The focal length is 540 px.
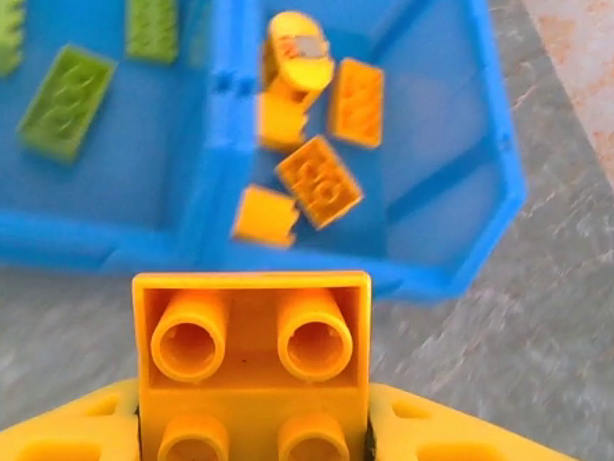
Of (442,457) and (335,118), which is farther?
(335,118)

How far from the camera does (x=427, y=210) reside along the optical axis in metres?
0.337

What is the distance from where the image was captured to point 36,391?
260 mm

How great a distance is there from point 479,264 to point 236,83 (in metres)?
0.162

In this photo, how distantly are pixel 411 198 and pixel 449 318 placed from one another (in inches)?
3.43

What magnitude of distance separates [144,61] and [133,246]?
157 mm

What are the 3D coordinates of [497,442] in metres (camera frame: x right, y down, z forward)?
(0.024, 0.027, 0.073)

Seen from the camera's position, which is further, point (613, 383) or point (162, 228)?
point (613, 383)

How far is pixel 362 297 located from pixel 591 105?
576 millimetres

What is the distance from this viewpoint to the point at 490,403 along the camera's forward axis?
0.365 metres

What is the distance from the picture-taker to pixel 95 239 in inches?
9.54

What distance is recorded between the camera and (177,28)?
358mm

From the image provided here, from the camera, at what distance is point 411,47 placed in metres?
0.378

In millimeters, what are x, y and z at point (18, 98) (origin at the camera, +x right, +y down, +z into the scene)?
(-172, -79, 304)

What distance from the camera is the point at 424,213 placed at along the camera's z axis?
0.338 m

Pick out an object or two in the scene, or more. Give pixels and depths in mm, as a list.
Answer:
- orange brick [254,356]: 79 mm

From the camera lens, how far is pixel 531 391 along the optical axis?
15.02 inches

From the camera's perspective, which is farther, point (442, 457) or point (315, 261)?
point (315, 261)
